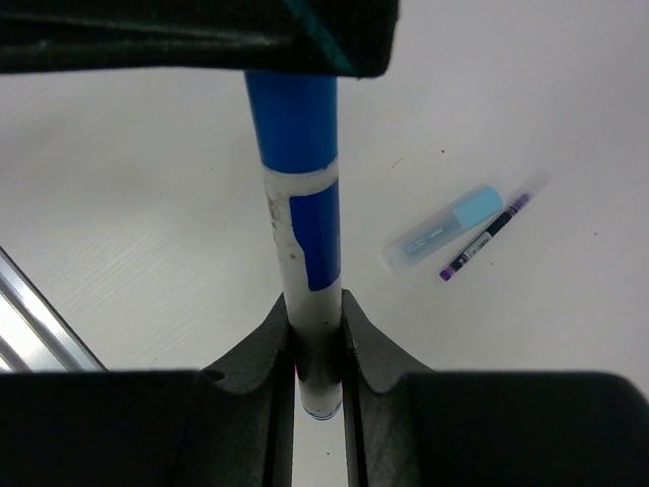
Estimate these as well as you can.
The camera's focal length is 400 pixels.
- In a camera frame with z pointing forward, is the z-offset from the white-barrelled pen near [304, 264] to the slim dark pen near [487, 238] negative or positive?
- positive
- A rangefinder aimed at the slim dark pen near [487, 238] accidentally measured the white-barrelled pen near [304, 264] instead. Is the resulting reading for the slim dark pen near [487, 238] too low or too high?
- too low
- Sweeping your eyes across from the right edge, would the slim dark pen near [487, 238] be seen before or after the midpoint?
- before
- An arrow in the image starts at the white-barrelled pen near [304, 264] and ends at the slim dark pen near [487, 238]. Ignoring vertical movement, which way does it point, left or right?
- right
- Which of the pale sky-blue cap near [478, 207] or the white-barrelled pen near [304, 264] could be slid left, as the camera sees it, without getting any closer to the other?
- the white-barrelled pen
